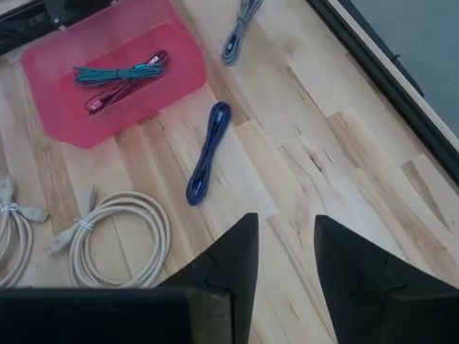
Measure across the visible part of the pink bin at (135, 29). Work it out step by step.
Physical size ≈ 26.7 cm
Opposite edges: (37, 107), (187, 32)
Size in pixels = sqrt((187 - 37)^2 + (107 - 32)^2) = 168 px
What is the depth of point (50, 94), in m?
0.508
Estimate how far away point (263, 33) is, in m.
0.542
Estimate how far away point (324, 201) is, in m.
0.432
